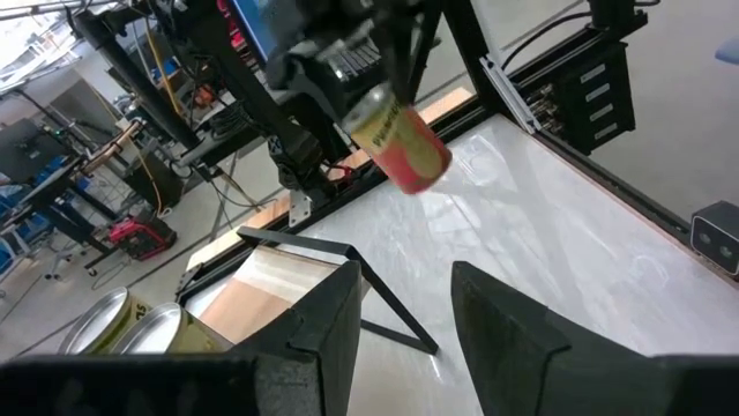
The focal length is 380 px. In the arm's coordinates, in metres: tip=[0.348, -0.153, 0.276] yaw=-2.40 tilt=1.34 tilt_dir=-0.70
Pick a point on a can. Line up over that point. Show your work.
Can: at (119, 310)
Going straight down, the gripper lands: below the picture
Gap right in the picture ≈ -0.258 m
Gap up in the picture ≈ 0.115 m
Picture right, in the arm's axes = (cos(yaw), sin(yaw)) = (cos(-2.40), sin(-2.40)) = (-0.737, -0.675)
Picture up, in the arm's axes = (-sin(yaw), cos(yaw)) = (0.675, -0.737)
Move = gap right × picture right + gap up × picture up = -0.258 × (-0.737, -0.675) + 0.115 × (0.675, -0.737) = (0.268, 0.089) m
New position = tip + move = (0.348, -0.153) + (0.268, 0.089) = (0.616, -0.064) m
Distance to move = √(0.268² + 0.089²) = 0.282 m
Lined up before the move (within 0.02 m)? 0.282 ≥ 0.02, so no
